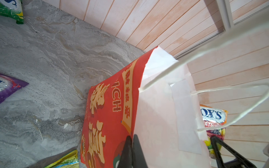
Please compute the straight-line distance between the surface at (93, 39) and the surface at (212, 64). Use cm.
around 67.4 centimetres

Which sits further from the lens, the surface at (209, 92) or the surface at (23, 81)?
the surface at (209, 92)

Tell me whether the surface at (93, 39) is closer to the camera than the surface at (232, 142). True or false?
true

